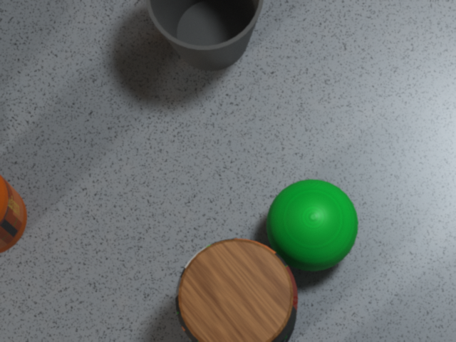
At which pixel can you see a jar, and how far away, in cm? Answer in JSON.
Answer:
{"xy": [236, 294], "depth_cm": 92.3}

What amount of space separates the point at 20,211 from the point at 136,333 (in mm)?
124

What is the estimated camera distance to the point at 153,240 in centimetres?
103.7

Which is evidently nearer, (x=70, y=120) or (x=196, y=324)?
(x=196, y=324)

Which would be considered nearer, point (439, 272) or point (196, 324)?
point (196, 324)

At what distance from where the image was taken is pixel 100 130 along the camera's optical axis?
1.057 metres

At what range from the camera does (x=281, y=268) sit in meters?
0.925

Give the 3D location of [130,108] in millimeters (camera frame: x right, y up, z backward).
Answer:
(-75, 48, -1060)

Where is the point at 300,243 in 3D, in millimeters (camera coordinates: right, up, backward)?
(51, -51, -972)

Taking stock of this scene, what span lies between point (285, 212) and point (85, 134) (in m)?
0.179

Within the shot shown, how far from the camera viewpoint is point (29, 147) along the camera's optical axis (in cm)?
105.6

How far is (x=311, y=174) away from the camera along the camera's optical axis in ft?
3.423

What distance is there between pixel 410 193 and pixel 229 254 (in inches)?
7.03

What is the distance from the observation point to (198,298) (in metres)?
0.923

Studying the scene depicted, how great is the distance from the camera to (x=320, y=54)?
106.3 cm

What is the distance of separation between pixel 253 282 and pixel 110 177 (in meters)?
0.178

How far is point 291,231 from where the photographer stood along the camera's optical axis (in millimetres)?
972
